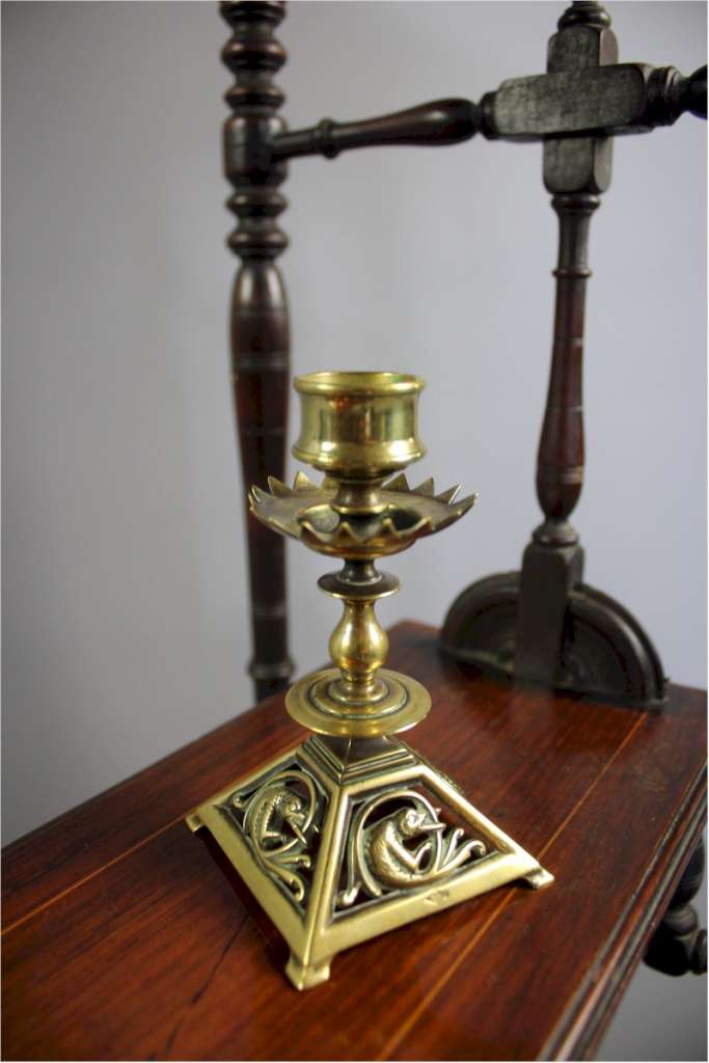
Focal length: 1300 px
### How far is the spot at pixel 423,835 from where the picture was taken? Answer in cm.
Close to 36.9 centimetres.

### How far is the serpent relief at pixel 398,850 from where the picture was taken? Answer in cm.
Close to 35.0 centimetres.

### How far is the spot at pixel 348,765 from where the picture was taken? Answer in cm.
Close to 35.6 centimetres.

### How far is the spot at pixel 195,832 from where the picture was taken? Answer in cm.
Close to 39.1 centimetres.

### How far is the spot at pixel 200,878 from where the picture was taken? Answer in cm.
Close to 37.1 centimetres.

